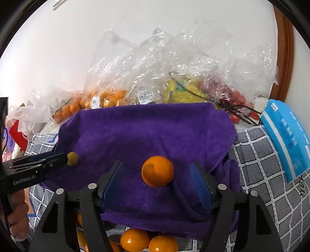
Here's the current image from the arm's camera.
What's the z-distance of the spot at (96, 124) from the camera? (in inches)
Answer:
10.2 in
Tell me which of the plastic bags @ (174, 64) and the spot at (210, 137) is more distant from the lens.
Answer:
The plastic bags @ (174, 64)
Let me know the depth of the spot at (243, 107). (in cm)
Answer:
21.3 cm
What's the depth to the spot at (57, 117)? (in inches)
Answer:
12.1 in
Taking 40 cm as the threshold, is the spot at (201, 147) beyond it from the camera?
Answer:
No
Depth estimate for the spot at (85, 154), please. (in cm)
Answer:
20.6 cm
